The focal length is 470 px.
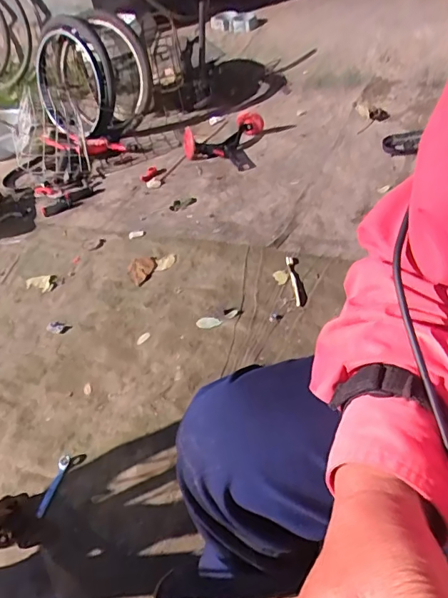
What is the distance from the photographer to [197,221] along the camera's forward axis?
143.6 centimetres

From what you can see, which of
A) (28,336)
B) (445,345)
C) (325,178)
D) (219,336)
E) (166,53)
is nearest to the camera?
(445,345)

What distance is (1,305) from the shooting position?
4.424ft

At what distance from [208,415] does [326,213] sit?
104.6 centimetres

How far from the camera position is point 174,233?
1412 mm

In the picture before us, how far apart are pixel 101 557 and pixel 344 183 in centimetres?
115.3

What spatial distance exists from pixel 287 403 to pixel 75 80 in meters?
1.801

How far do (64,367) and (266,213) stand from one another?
70.0cm

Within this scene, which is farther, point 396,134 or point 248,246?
point 396,134

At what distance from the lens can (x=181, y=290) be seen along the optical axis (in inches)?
49.10

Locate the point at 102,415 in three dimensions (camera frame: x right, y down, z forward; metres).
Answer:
(-0.263, 0.252, 1.024)

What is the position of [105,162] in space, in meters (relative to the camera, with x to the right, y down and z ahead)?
(-0.475, -0.549, 1.902)

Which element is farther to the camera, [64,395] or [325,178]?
[325,178]

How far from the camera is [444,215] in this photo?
0.253 meters

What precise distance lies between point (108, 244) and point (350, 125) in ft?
2.910

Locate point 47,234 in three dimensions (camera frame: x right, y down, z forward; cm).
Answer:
(-58.5, -21.4, 156.9)

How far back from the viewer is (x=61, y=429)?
1041 millimetres

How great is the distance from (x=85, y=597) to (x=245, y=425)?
58.3cm

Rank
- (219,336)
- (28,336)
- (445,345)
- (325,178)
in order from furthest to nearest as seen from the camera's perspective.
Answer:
(325,178) → (28,336) → (219,336) → (445,345)

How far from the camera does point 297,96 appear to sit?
1730mm

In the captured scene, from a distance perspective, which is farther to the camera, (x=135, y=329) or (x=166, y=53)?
(x=166, y=53)

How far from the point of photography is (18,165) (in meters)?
1.909

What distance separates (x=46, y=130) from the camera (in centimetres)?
187.5
